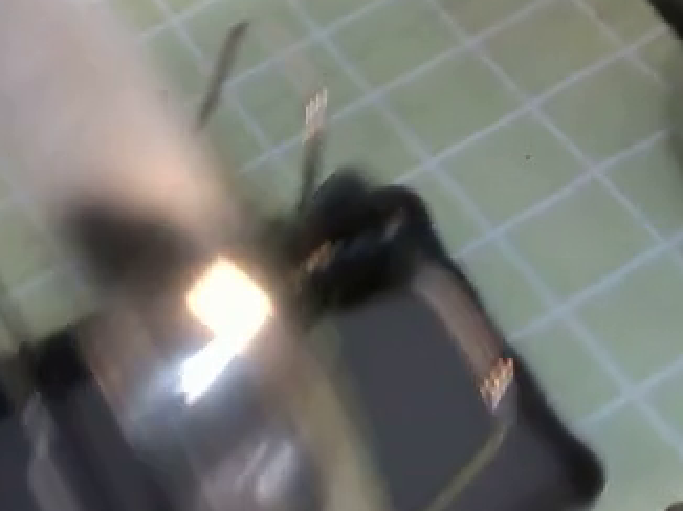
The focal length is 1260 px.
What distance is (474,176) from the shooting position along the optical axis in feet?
1.68

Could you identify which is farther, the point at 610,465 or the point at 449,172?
the point at 449,172

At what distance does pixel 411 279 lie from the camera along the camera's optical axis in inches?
19.18

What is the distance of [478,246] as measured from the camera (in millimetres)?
494

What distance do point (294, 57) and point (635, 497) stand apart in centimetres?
23.3

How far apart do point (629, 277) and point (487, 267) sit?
2.07 inches

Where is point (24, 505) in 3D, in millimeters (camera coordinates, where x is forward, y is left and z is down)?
(443, 113, 89)

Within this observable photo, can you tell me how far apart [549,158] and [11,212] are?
21.8 centimetres

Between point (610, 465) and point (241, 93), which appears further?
point (241, 93)

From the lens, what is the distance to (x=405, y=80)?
53.8 centimetres

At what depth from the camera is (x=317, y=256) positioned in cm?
49.3

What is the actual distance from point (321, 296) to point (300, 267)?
0.01m

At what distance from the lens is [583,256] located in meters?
0.49

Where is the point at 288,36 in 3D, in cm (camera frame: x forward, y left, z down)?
(55.2, 2.3, -9.5)

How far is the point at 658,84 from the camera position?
1.744 ft

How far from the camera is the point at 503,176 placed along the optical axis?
51.1cm

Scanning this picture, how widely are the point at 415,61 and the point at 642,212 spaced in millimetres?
115

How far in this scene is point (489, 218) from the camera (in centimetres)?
50.0

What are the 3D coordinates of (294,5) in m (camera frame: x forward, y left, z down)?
(0.562, 0.021, -0.111)

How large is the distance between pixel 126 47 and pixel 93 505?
0.21 m
